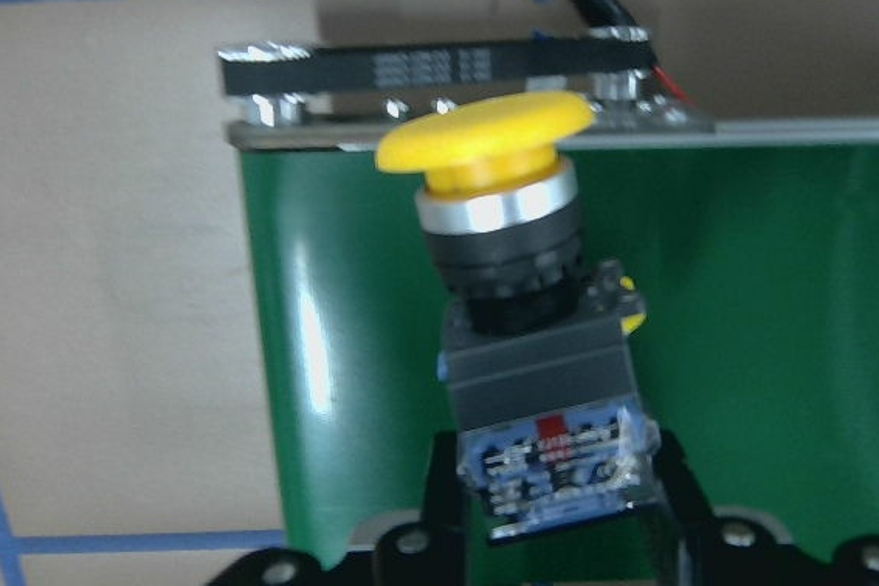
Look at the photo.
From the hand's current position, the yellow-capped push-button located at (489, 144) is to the left.
